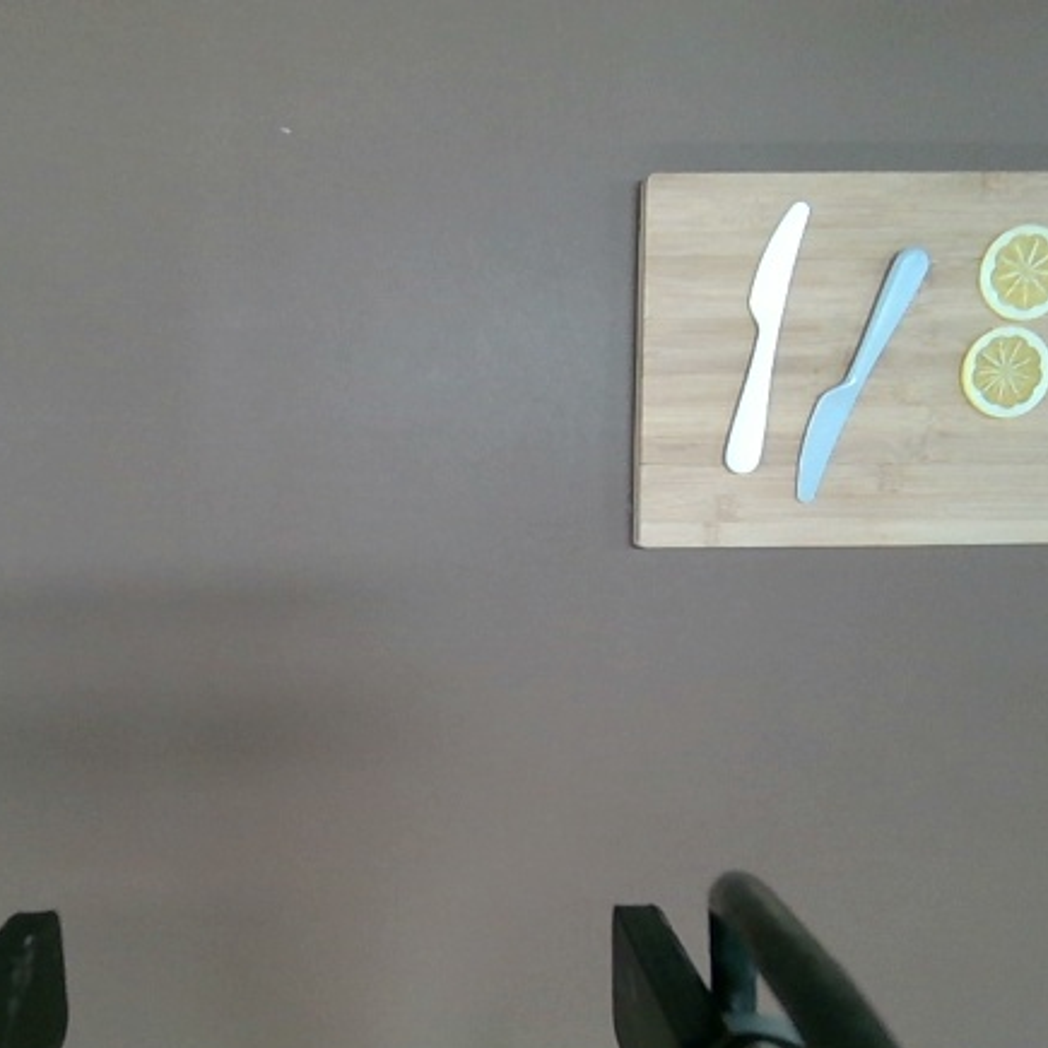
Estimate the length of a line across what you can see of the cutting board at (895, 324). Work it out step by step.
Physical size: about 23.6 cm
Edge pixels: (895, 175), (897, 544)
Size in the image = sqrt((897 - 895)^2 + (544 - 175)^2) = 369 px
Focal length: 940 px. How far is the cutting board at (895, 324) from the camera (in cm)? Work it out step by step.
Distance from the camera = focal length * physical size / size in the image = 940 * 23.6 / 369 = 60.1 cm
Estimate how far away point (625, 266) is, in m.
0.607
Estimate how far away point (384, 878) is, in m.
0.661
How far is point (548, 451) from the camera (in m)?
0.624
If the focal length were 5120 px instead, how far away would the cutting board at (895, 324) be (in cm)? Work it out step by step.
Distance from the camera = focal length * physical size / size in the image = 5120 * 23.6 / 369 = 327.5 cm
